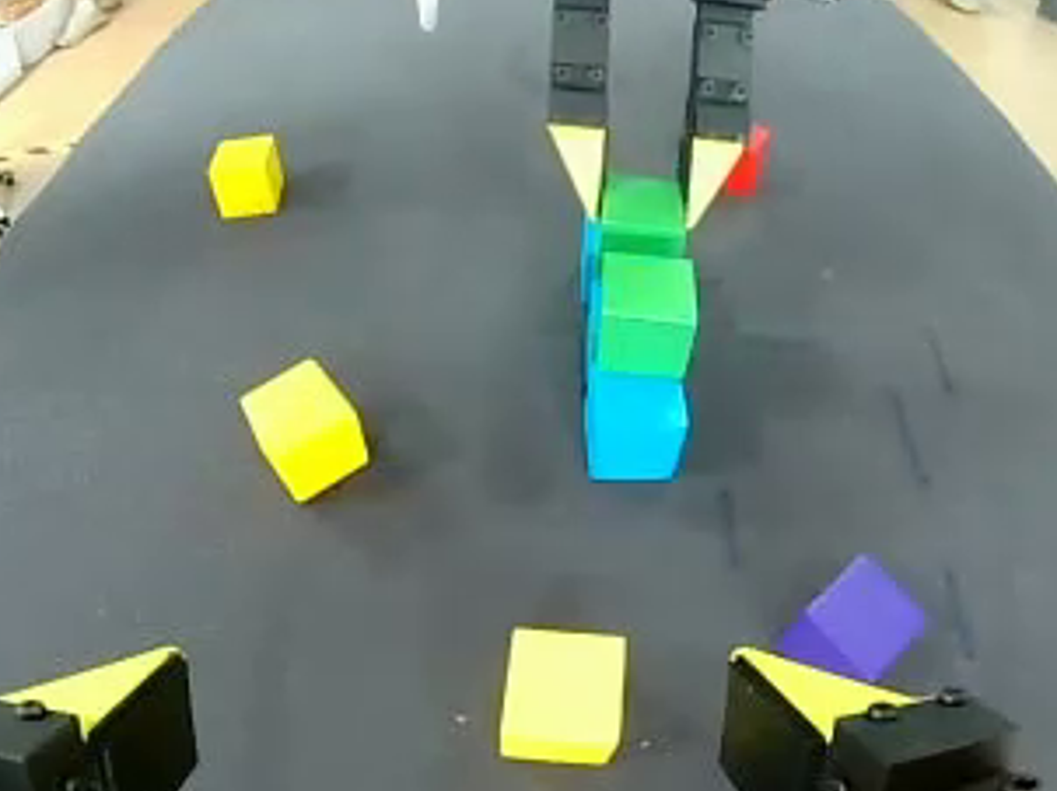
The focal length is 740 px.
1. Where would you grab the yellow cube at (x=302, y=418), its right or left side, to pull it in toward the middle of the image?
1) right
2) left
1
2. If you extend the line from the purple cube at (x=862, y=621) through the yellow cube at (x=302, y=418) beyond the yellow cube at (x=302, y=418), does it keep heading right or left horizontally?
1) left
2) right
1
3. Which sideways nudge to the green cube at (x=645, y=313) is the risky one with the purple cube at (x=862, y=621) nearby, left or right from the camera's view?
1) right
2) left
1
